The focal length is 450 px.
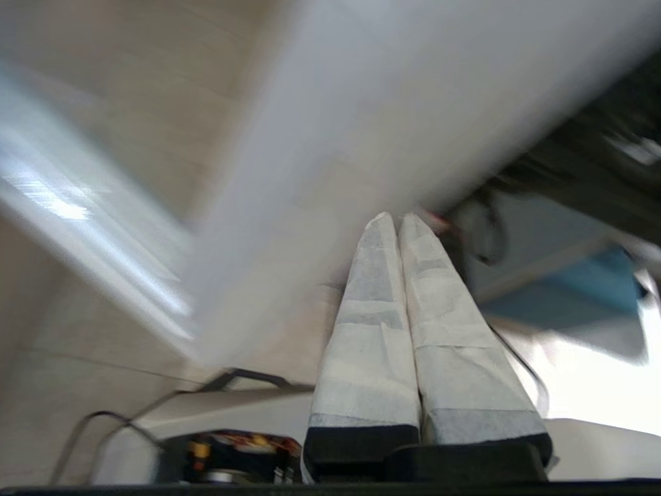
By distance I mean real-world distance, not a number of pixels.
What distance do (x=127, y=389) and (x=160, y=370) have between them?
0.087 metres

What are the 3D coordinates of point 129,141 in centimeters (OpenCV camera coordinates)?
(-62.1, -33.0, 143.6)

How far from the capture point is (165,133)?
150.9 centimetres

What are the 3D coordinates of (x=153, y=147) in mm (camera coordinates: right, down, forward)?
(-559, -318, 1464)

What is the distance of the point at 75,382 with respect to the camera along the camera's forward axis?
3.539 feet

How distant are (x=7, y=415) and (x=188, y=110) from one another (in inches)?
41.06

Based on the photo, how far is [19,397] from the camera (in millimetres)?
1022

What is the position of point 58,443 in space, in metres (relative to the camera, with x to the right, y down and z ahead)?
(-0.599, 0.431, 1.015)

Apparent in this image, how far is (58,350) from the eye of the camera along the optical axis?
1089 millimetres

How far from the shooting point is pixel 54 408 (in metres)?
1.040

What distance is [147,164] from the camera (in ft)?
4.653

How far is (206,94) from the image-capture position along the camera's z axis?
64.50 inches

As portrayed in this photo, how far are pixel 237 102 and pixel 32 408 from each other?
3.776 ft

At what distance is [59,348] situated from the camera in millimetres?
1093

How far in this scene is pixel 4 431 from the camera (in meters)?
0.984
